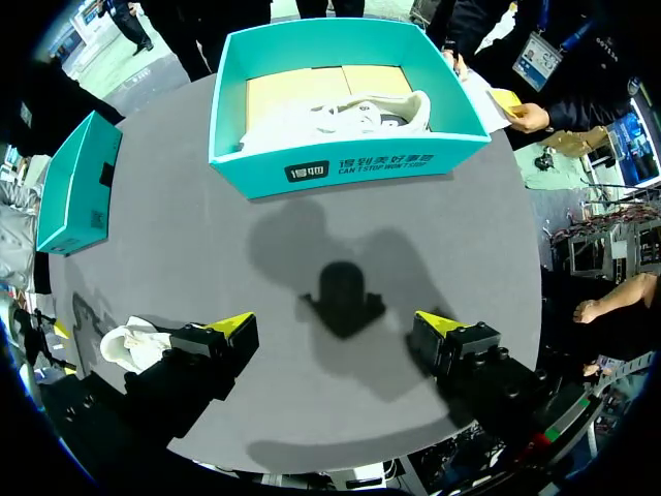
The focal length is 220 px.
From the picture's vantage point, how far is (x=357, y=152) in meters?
0.242

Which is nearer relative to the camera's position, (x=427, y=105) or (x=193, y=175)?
(x=427, y=105)

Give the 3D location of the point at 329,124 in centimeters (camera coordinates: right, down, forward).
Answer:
(-0.7, -14.2, 24.9)

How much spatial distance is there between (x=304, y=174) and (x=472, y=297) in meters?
0.365

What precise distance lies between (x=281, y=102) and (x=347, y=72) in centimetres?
16.2

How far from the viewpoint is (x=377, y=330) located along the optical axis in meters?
0.327

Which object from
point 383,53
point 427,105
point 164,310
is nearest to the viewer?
point 427,105

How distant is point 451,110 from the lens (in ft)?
0.939

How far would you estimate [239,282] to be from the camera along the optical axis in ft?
1.054

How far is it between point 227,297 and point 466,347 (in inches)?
13.48

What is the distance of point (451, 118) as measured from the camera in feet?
0.968

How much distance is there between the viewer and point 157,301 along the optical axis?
30.3 centimetres

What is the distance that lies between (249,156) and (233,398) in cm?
40.4

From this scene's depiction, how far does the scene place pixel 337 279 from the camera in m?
0.333

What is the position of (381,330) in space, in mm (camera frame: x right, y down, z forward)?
(75, 150, 328)

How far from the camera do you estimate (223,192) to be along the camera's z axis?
1.101 ft

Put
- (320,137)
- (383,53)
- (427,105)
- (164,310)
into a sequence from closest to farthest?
(320,137) < (427,105) < (164,310) < (383,53)

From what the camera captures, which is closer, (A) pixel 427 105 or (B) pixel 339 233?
(A) pixel 427 105

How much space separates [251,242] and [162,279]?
0.203 metres

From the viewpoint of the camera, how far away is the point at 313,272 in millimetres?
332

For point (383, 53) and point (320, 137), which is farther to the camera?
point (383, 53)

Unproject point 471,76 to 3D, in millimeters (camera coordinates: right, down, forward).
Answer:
(393, -466, 411)

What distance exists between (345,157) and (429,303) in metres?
0.269
